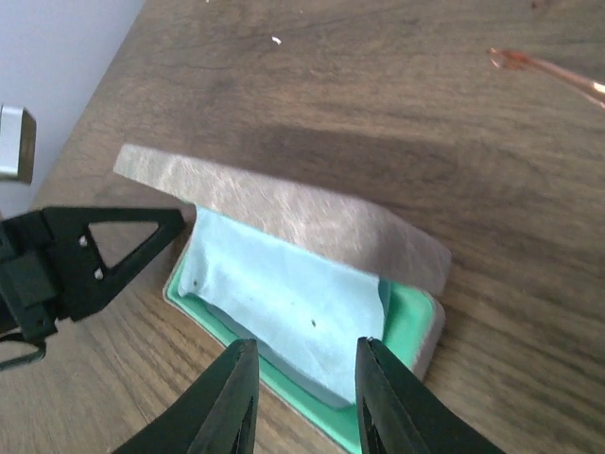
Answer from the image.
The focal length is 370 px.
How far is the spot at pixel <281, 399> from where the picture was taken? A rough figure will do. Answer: about 18 centimeters
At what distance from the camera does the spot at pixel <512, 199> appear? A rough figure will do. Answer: about 15 centimeters
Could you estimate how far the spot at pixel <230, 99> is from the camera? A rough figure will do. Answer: about 31 centimeters
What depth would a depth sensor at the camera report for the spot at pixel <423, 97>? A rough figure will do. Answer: about 19 centimeters
